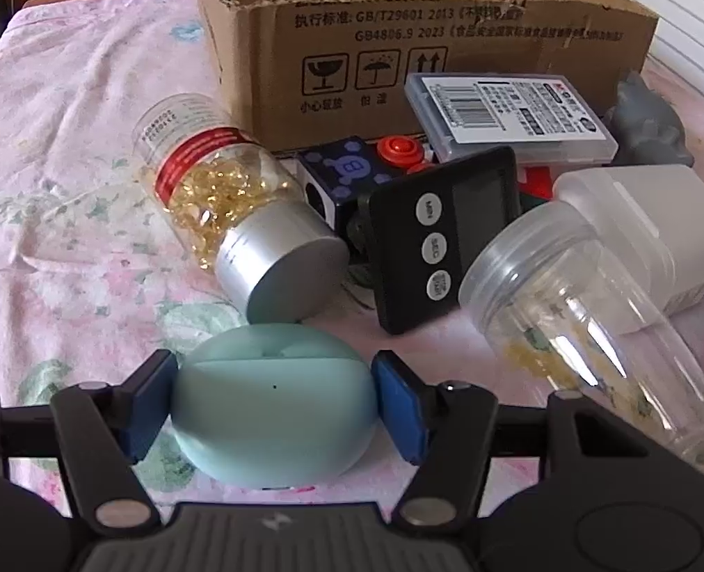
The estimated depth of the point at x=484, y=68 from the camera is 22.8 cm.
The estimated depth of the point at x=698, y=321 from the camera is 20.0 cm.
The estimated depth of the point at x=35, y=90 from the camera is 25.4 cm.
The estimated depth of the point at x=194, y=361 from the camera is 13.0 cm.
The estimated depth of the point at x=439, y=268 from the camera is 17.9 cm.
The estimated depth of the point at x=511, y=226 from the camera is 15.2 cm.
